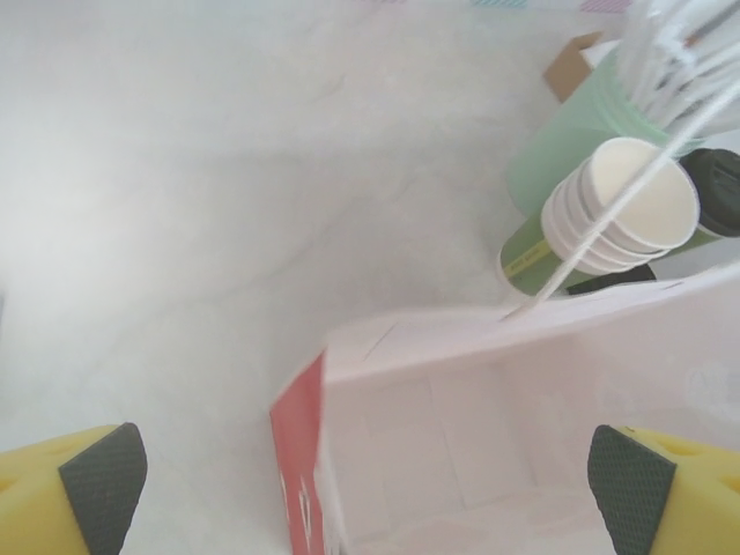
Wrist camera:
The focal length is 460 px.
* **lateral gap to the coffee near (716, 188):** Right by 12.0 inches.
